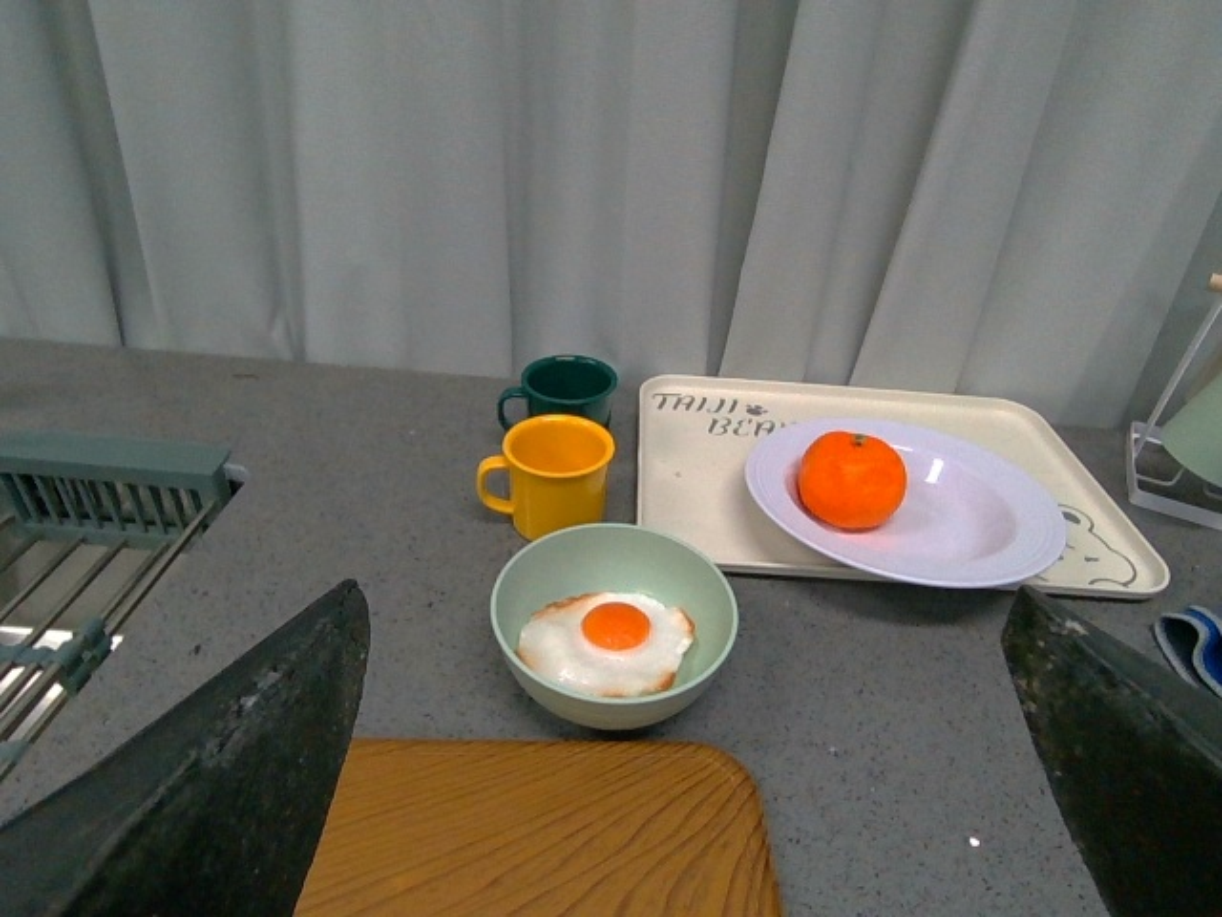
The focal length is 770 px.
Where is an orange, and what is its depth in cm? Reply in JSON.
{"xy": [850, 476], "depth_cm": 52.9}
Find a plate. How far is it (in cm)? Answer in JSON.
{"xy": [974, 524], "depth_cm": 58.4}
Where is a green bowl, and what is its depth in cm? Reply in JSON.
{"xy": [604, 554], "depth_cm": 46.8}
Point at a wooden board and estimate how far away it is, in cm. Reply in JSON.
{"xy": [443, 826], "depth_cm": 34.5}
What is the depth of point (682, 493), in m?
0.60
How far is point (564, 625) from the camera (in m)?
0.44
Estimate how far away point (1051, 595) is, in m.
0.53
